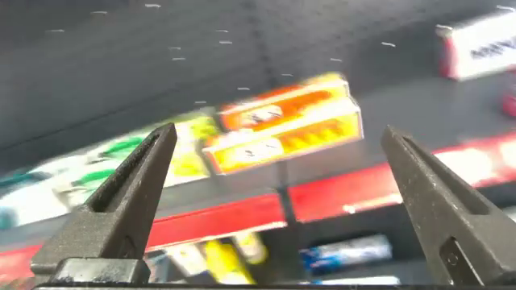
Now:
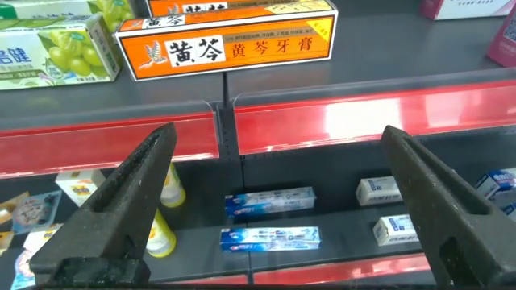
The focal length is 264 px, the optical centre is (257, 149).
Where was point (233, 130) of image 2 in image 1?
[293, 204]
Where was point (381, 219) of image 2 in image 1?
hidden
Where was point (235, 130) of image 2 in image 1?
[295, 203]
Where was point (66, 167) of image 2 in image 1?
[185, 240]
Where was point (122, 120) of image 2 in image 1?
[218, 205]
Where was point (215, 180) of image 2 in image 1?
[290, 235]
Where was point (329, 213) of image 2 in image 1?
[408, 262]
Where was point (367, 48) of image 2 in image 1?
[393, 122]
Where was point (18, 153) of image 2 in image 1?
[158, 233]
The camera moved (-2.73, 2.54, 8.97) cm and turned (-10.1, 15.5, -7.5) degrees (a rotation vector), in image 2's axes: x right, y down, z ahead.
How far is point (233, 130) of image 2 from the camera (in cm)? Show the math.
Same point in image 1: (293, 204)
Lens distortion: small
With the camera's turn undone = (293, 204) rotated by (10.1, -15.5, 7.5) degrees = (217, 156)
Shift in y = 156 - 130 = 26 px
Pixels from centre = 156 - 149 = 7 px
Depth = (focal length * move down - pixels from centre * move ahead) / shift = (264 * 2.54 - 7 * 8.97) / 26 = (670.56 - 62.79) / 26 = 607.77 / 26 = 23.4 cm
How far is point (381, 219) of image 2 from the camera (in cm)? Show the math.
Same point in image 1: hidden, so can't triangulate
Depth by eye ≈ 54.6 cm
